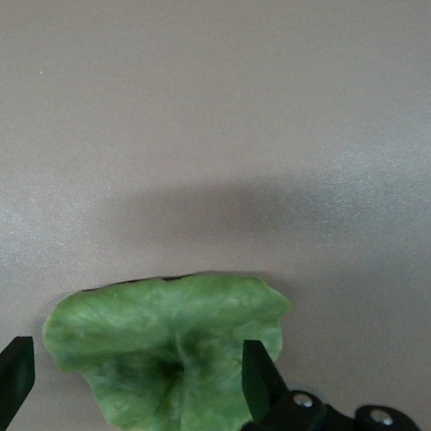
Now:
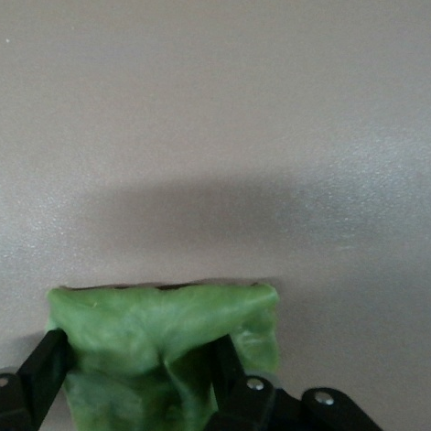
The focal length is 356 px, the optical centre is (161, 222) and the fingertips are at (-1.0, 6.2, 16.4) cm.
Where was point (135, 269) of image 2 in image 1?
[148, 263]
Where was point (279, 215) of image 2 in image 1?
[268, 218]
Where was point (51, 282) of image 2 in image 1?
[77, 274]
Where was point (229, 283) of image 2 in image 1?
[227, 275]
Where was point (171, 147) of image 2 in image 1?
[178, 161]
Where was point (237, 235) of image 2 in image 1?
[233, 235]
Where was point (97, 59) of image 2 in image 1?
[116, 87]
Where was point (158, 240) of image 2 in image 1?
[166, 238]
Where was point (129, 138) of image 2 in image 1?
[142, 154]
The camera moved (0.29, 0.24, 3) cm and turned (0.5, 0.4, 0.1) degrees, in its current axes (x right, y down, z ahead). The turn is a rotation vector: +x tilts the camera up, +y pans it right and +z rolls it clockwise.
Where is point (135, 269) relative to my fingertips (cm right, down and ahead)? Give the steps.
Same point in image 1: (148, 263)
Lens distortion: small, but the parallax is too slight for a reliable depth
Estimated depth: about 15.2 cm
Right of the camera = (x - centre x) * depth / focal length = (135 - 161) * 15.2 / 356 = -1.1 cm
Down from the camera = (y - centre y) * depth / focal length = (269 - 222) * 15.2 / 356 = 2.0 cm
Offset = (right, down, depth) - fingertips = (-1.1, 2.0, 15.2) - (-1.0, 6.2, 16.4) = (-0.1, -4.2, -1.2) cm
Between the fingers? no
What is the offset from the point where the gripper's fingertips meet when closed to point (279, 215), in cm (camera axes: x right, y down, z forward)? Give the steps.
Same point in image 1: (268, 218)
Lens distortion: small
Without the rotation = (268, 218) rotated by (-0.5, -0.4, -0.1) degrees = (265, 221)
Disparity in x = 265 - 279 = -14 px
Pixels from centre = 265 - 161 = 104 px
Depth = (focal length * move right - pixels from centre * move ahead) / disparity = (356 * 0.29 - 104 * 3) / (-14) = (103.24 - 312) / (-14) = -208.76 / (-14) = 14.9 cm
Right of the camera = (x - centre x) * depth / focal length = (279 - 161) * 14.9 / 356 = 4.9 cm
Down from the camera = (y - centre y) * depth / focal length = (215 - 222) * 14.9 / 356 = -0.3 cm
Offset = (right, down, depth) - fingertips = (4.9, -0.3, 14.9) - (-1.0, 6.2, 16.4) = (5.9, -6.5, -1.5) cm
Between the fingers? no
